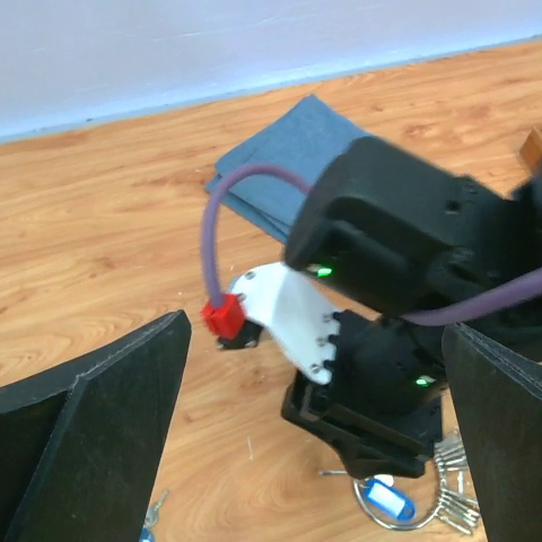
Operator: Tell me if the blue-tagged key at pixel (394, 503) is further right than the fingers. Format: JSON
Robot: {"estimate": true}
